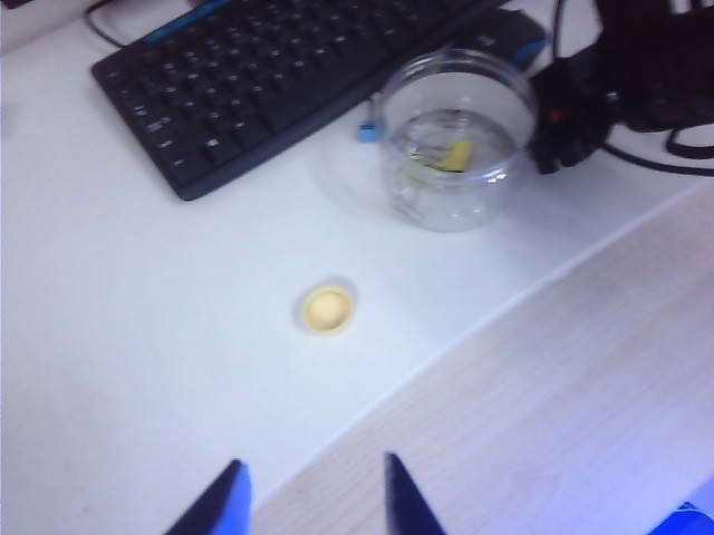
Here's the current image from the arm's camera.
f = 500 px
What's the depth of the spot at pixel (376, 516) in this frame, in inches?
Approx. 13.3 inches.
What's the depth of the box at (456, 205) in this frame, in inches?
Approx. 12.7 inches.
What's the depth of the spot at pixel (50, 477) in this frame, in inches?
Approx. 12.0 inches.
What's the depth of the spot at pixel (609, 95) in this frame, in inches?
Approx. 11.4 inches.
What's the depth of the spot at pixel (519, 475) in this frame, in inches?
Approx. 13.4 inches.
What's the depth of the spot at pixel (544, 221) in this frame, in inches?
Approx. 13.8 inches.
